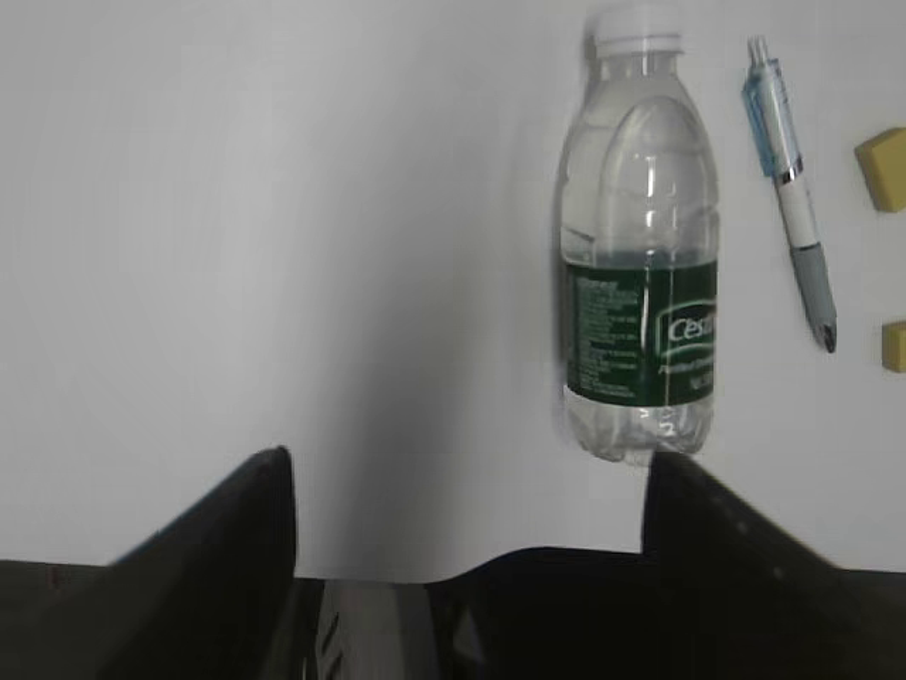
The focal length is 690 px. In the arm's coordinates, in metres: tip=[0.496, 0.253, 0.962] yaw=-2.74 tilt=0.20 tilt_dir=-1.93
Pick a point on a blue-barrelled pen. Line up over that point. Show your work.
Blue-barrelled pen: pixel (790, 193)
Spot straight below the gripper: (401, 295)
Gap right in the picture ~ 0.169 m
Gap up in the picture ~ 0.042 m
Picture right, in the arm's axes = (cos(yaw), sin(yaw)) = (cos(-2.74), sin(-2.74)) = (-0.920, -0.391)
Picture up, in the arm's axes = (-sin(yaw), cos(yaw)) = (0.391, -0.920)
Move = gap right * picture right + gap up * picture up = 0.169 * (-0.920, -0.391) + 0.042 * (0.391, -0.920) = (-0.139, -0.105) m
Goal = tip + move = (0.496, 0.253) + (-0.139, -0.105) = (0.357, 0.148) m
Distance to move = sqrt((-0.139)**2 + (-0.105)**2) = 0.174 m
Lined up before moving (within 0.02 m)? 0.174 >= 0.02, so no
